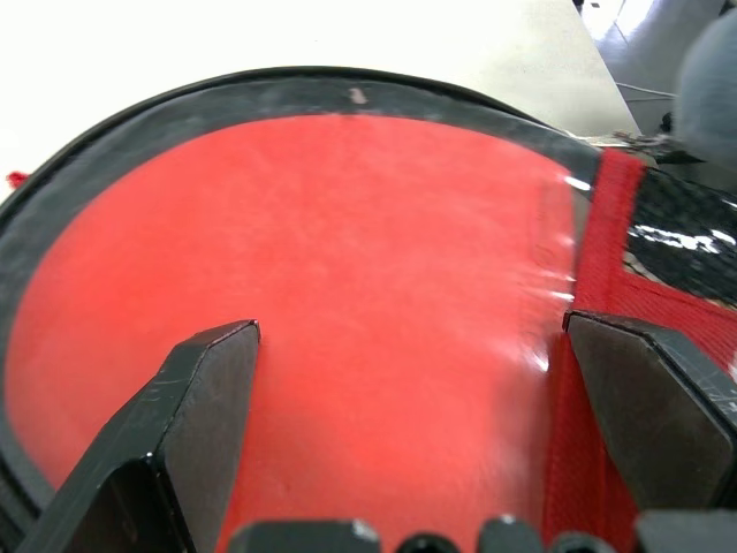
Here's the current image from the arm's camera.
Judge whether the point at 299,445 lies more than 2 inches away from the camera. yes
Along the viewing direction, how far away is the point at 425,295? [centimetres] 11.6 centimetres
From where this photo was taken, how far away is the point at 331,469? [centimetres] 9.5 centimetres
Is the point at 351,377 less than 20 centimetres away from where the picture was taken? yes
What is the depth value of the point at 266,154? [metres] 0.142 metres
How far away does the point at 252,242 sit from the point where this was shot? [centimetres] 12.6 centimetres
